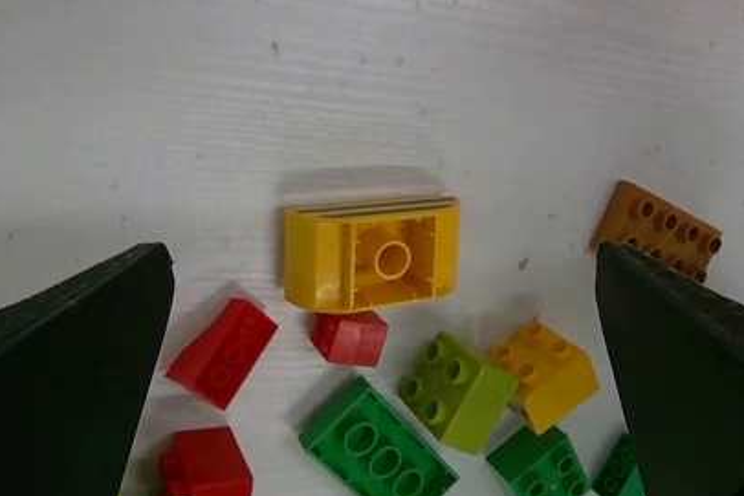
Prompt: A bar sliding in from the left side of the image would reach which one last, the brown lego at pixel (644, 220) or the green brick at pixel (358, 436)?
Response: the brown lego

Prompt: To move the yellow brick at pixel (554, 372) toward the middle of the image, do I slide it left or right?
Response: left

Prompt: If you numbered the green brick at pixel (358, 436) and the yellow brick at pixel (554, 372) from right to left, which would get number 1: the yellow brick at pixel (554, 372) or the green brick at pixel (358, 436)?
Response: the yellow brick

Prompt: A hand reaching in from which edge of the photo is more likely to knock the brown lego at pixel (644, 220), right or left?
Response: right

